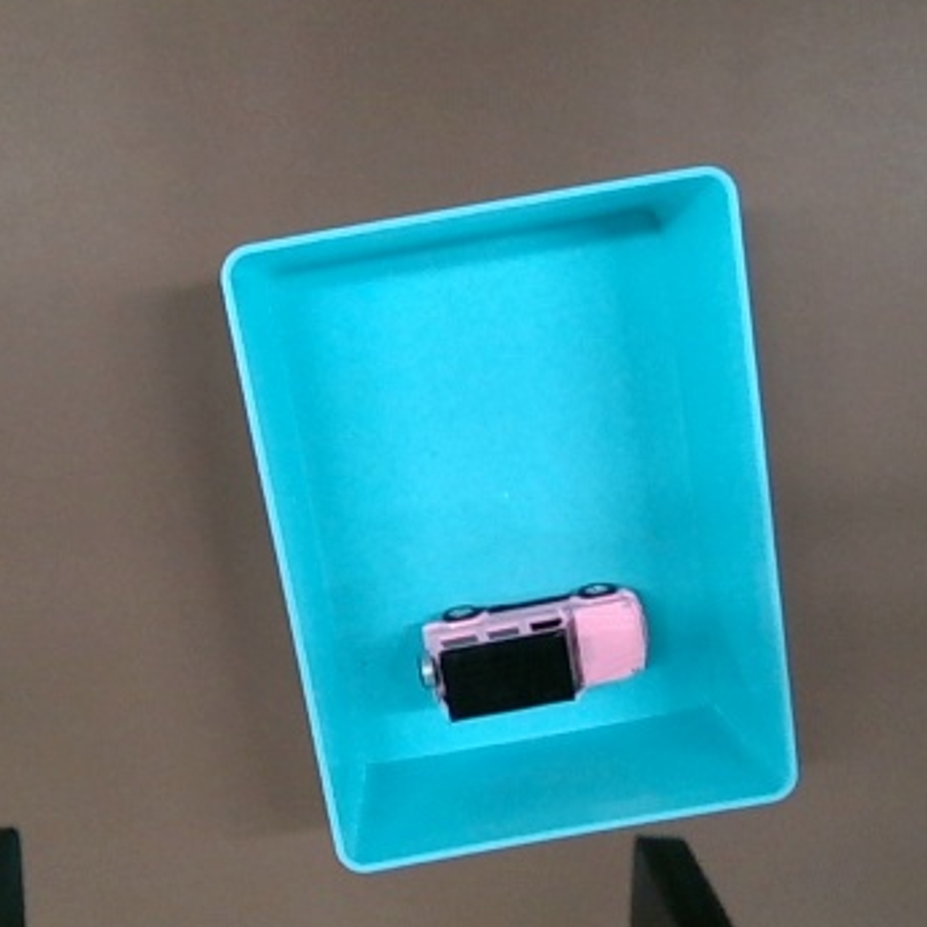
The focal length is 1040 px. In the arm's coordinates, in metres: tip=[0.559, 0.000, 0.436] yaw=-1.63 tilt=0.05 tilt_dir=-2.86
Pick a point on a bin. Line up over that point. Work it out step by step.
Bin: at (278, 476)
Going straight down, the gripper lands at: (365, 464)
Offset right in the image ≈ -0.041 m
Offset up in the image ≈ 0.007 m
Image right, in the arm's axes = (cos(yaw), sin(yaw)) = (cos(-1.63), sin(-1.63)) = (-0.059, -0.998)
Image up, in the arm's axes = (-sin(yaw), cos(yaw)) = (0.998, -0.059)
Move = offset right × image right + offset up × image up = -0.041 × (-0.059, -0.998) + 0.007 × (0.998, -0.059) = (0.009, 0.041) m
Target = tip + move = (0.559, 0.000) + (0.009, 0.041) = (0.568, 0.041) m
Distance to move = √(0.009² + 0.041²) = 0.042 m
Lined up before the move (within 0.02 m)? 0.042 ≥ 0.02, so no
